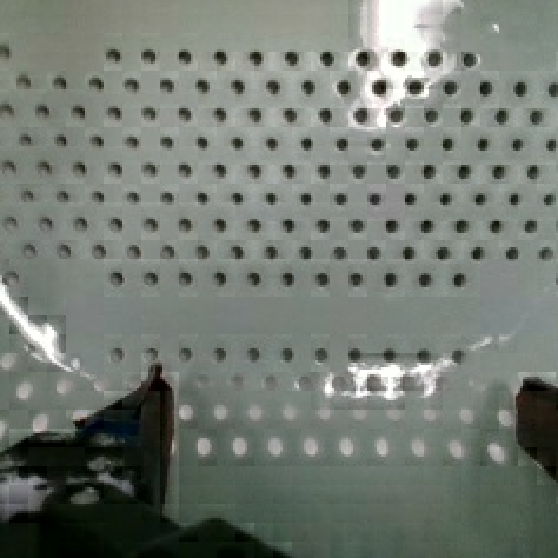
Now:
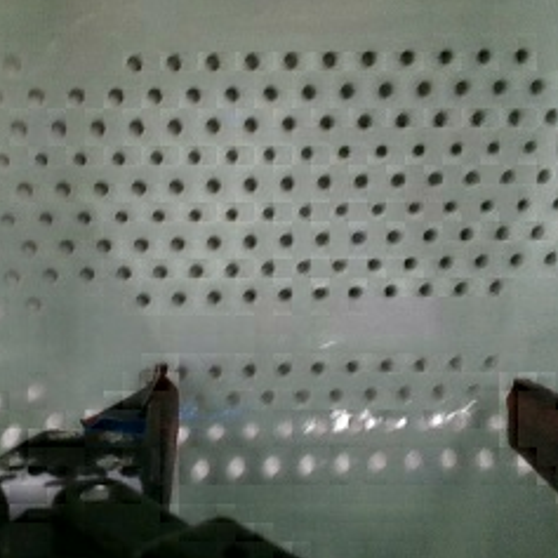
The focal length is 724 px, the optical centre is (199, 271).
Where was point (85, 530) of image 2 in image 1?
on the gripper
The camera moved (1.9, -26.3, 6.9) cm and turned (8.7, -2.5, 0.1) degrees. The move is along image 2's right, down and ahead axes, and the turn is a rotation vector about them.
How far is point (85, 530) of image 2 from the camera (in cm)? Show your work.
Same point in image 1: it moves with the camera, so can't triangulate
Estimated depth: about 9.6 cm
